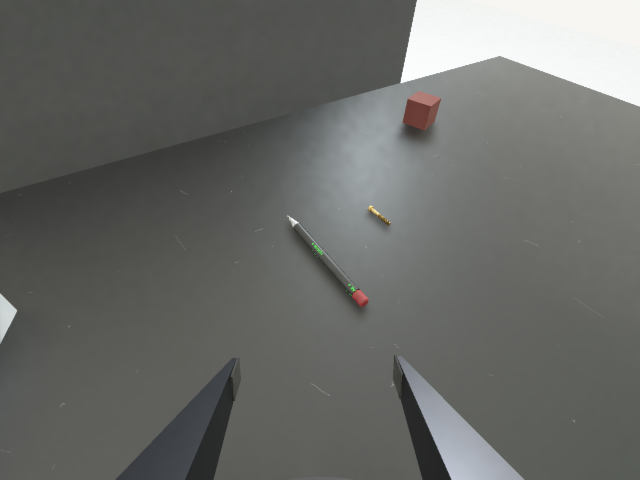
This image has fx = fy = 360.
closer to camera: pixel 368,283 or the bolt at 378,215? Answer in JSON.
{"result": "pixel 368,283"}
Camera-to-pen at 330,264 range? Measure in centimeters. Answer in JSON.
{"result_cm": 30.4}
is the cube at 421,110 more distant from the lens than pixel 205,241
Answer in JSON.
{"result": true}
What distance is there between the cube at 421,110 and the pen at 330,264? Measure in centimeters. Answer in JSON.
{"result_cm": 29.2}
Does pixel 548,202 appear closer to the camera than pixel 259,131 in this picture? Answer in JSON.
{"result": true}
Pixel 543,307 and pixel 613,427: which of them is farther from the lens? Answer in JSON.
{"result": "pixel 543,307"}
For this image, determine the depth of pixel 243,237. Measure in centimeters. Answer in JSON.
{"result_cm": 33.4}
